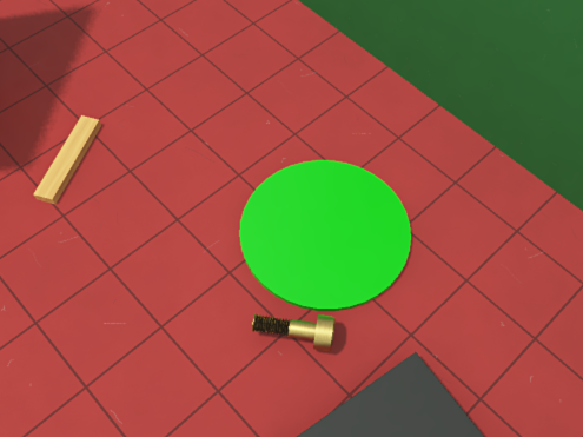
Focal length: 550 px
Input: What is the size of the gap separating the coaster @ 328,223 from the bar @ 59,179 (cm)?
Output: approx. 11.4 cm
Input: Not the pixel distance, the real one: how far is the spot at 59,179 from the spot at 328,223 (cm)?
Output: approx. 17.0 cm
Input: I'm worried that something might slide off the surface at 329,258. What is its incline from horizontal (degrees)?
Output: approx. 0 degrees
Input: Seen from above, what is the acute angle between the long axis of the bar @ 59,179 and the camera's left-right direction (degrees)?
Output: approx. 73 degrees
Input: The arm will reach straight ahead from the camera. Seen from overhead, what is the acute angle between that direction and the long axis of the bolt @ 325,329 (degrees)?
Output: approx. 81 degrees
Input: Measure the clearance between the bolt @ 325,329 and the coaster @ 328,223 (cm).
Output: approx. 0.7 cm
